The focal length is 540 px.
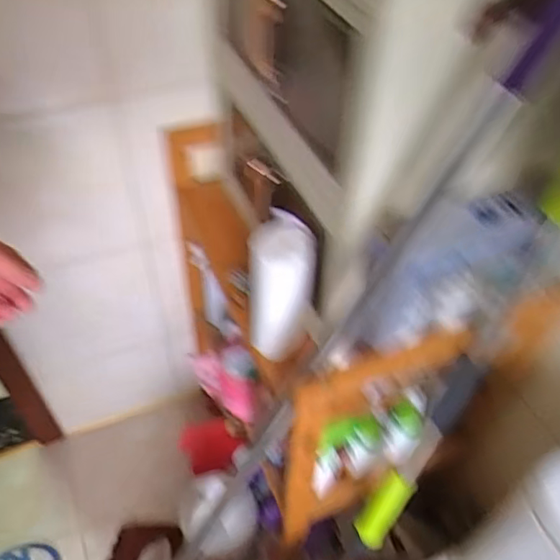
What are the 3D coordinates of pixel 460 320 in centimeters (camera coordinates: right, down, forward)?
(20.1, 4.5, 60.5)

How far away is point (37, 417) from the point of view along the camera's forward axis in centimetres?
131.7

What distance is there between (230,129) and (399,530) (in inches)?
33.79

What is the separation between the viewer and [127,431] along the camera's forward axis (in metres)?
1.364

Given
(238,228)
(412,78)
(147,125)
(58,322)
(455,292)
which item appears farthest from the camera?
(58,322)

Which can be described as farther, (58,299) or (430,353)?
(58,299)

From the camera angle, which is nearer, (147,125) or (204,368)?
(147,125)

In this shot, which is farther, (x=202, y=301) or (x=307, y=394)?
(x=202, y=301)

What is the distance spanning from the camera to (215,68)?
84.7cm

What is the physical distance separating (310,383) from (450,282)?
18.5 centimetres

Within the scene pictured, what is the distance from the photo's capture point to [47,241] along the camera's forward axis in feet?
3.246

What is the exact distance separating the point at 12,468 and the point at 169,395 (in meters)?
0.409

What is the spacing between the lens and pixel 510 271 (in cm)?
56.6

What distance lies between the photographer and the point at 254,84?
0.844 meters

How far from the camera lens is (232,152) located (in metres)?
0.913

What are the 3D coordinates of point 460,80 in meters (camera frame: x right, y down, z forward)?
(0.150, -0.166, 0.451)

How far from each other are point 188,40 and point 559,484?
0.771 m

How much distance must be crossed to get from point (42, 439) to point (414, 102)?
4.101ft

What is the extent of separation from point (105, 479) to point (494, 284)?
3.643 ft

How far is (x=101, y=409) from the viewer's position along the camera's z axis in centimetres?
134.5

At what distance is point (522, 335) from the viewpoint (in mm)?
748

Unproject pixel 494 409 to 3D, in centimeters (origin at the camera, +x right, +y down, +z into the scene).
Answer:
(35.2, 21.3, 89.1)

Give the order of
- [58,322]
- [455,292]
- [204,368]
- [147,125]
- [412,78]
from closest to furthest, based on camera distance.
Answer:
[412,78] < [455,292] < [147,125] < [58,322] < [204,368]
